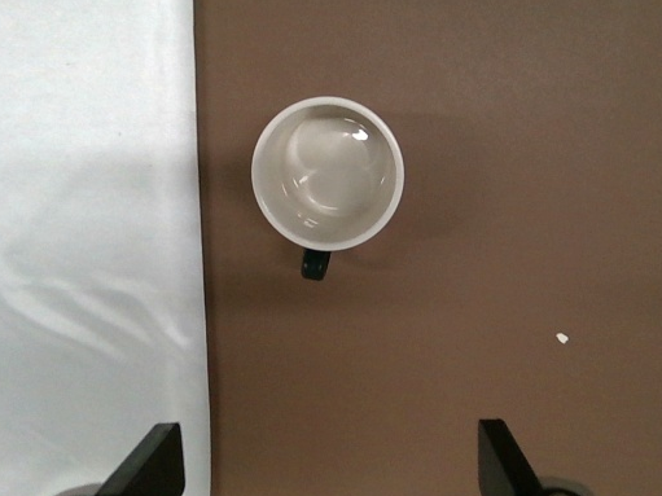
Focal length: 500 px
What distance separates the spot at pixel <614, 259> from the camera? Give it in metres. Estimated at 0.391 m.
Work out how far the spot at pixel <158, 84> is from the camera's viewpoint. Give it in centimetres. Maybe 39.0 cm.
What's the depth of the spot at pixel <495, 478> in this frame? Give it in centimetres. Its depth is about 12.6 cm.
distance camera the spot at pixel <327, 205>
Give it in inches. Maybe 15.8 in.
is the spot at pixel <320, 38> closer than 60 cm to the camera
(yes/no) yes
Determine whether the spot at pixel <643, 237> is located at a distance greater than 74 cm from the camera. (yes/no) no
